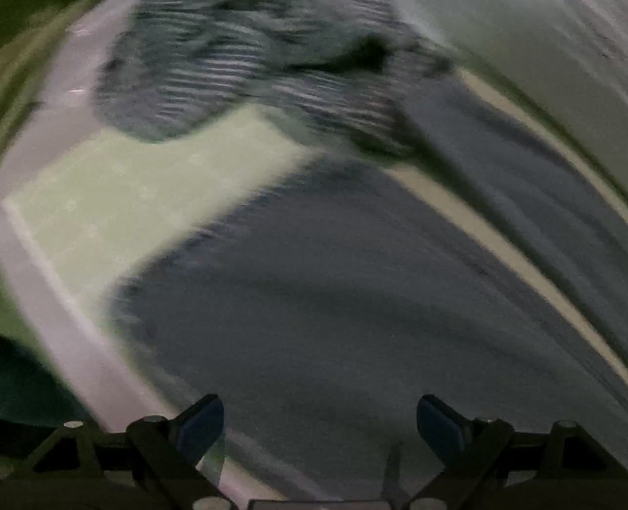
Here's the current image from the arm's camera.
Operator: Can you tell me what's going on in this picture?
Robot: A two-fingered gripper is held above a large flat piece of fabric, with a crumpled cloth lying at the top.
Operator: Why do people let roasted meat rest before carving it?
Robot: Resting helps the meat hold on to its juices when it is cut.
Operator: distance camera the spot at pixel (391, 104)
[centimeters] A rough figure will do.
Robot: 28
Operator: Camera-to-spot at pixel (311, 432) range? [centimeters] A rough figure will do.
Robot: 17
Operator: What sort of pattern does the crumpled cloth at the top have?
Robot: Thin stripes
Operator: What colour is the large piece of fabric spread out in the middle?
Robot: Dark grey
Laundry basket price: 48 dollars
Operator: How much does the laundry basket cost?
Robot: The laundry basket costs 48 dollars.
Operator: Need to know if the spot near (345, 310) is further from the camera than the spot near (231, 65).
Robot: Nope.
